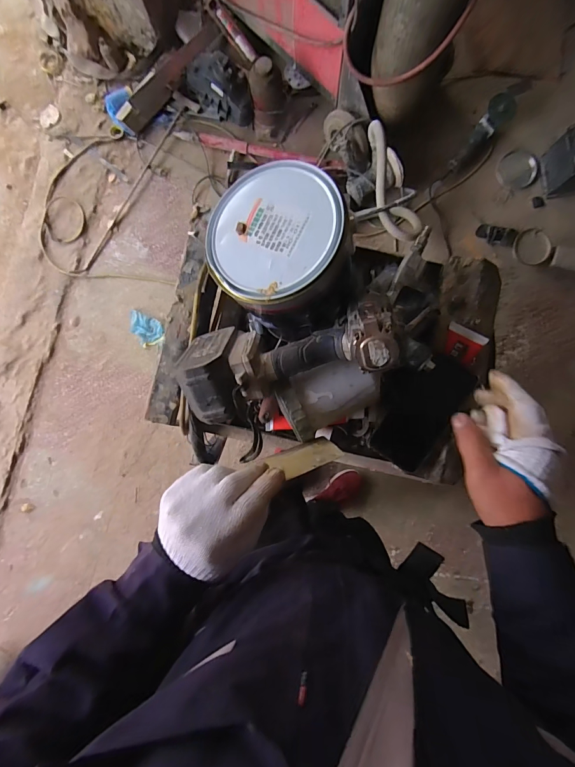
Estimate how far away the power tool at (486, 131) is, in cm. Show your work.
Edge pixels: (509, 91), (456, 173)
True size across the line of sight ≈ 36.5 cm
Size in pixels = √((509 − 456)² + (173 − 91)²) = 98 px
Focal length ≈ 360 px
Distance = focal length × true size ÷ size in pixels = 360 × 36.5 ÷ 98 = 134.1 cm
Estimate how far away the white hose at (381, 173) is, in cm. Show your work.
Edge pixels: (368, 126), (414, 242)
True size across the line of sight ≈ 43.9 cm
Size in pixels = √((414 − 368)² + (242 − 126)²) = 125 px
Distance = focal length × true size ÷ size in pixels = 360 × 43.9 ÷ 125 = 126.4 cm
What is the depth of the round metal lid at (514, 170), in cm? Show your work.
Edge pixels: (496, 170), (539, 170)
True size across the line of sight ≈ 16.8 cm
Size in pixels = 539 − 496 = 43 px
Distance = focal length × true size ÷ size in pixels = 360 × 16.8 ÷ 43 = 140.7 cm
